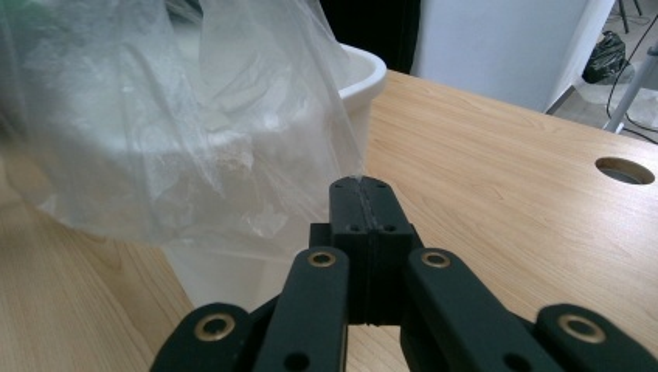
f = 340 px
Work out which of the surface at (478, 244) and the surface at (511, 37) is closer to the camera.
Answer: The surface at (478, 244)
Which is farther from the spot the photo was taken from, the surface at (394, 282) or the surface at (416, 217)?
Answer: The surface at (416, 217)
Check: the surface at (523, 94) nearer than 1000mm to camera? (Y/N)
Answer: N
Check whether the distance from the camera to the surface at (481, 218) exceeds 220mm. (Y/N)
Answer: Y
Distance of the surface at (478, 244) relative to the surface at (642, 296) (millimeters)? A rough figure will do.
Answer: 107mm
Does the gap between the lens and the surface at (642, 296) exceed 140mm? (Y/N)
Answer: Y
